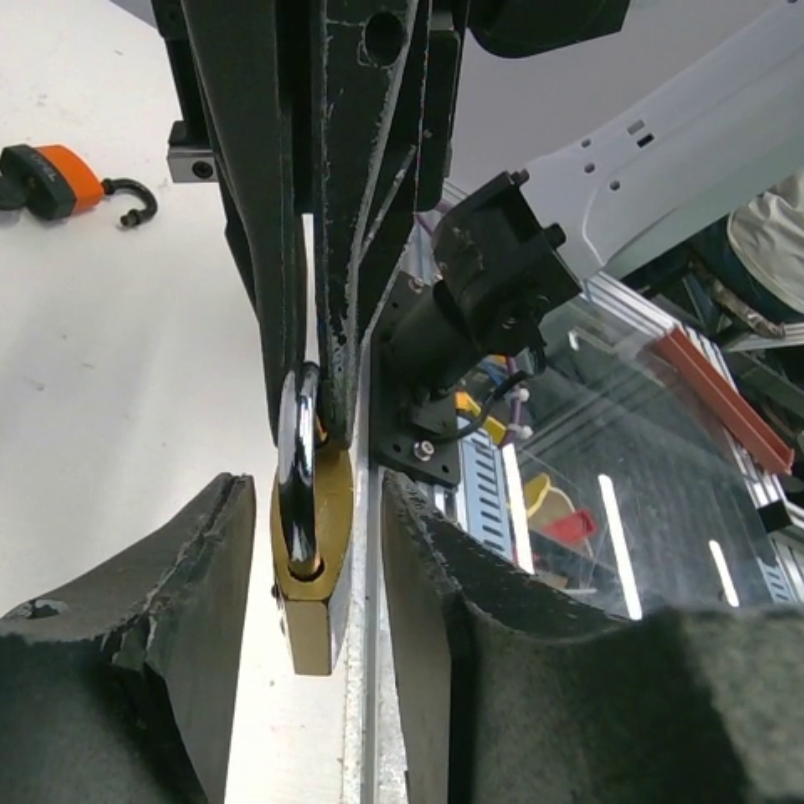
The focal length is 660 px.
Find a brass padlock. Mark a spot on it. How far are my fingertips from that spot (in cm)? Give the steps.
Where the fingertips would meet: pixel (316, 488), depth ~ 14.9 cm
Brass padlock: pixel (312, 523), depth ~ 11.5 cm
Ahead = object depth - fingertip depth = 11.5 - 14.9 = -3.4 cm
Right of the fingertips ~ -0.1 cm
Down from the fingertips ~ 0.2 cm
Distance = sqrt(ahead**2 + right**2 + down**2) = sqrt((-3.4)**2 + (-0.1)**2 + 0.2**2) = 3.4 cm
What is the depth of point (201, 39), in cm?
12.2
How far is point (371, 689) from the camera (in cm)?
33.1
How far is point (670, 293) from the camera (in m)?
1.866
